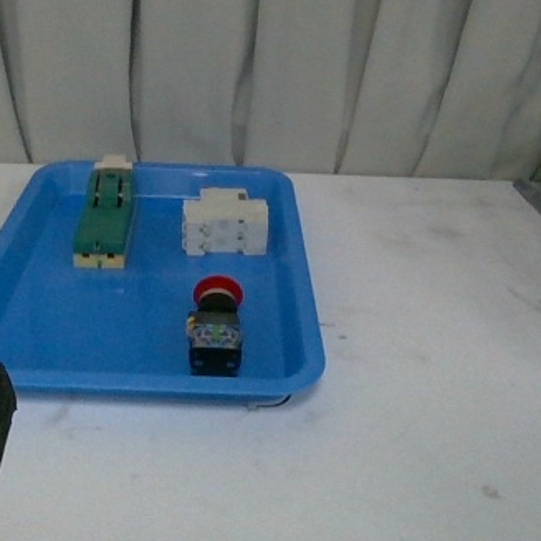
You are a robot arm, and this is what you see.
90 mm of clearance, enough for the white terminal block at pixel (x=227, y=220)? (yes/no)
yes

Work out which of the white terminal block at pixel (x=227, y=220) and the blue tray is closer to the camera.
the blue tray

